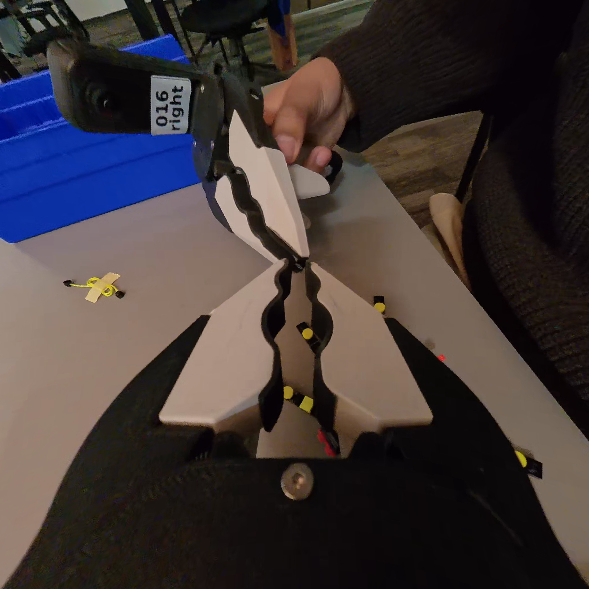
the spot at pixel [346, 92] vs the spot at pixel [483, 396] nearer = the spot at pixel [483, 396]
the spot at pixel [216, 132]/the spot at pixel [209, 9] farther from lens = the spot at pixel [209, 9]
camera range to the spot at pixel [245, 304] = 10 cm
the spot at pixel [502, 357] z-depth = 18 cm
